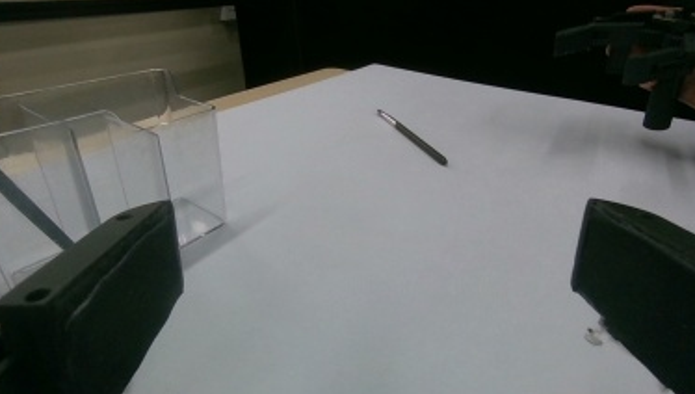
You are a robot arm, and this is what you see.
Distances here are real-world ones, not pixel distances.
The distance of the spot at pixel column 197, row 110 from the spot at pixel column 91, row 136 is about 7 centimeters.
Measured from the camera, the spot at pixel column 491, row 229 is 30 centimeters away.
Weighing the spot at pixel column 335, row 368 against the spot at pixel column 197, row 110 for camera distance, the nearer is the spot at pixel column 335, row 368.
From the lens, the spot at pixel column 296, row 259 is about 26 centimeters away.
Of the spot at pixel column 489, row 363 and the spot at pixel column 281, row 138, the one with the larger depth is the spot at pixel column 281, row 138.
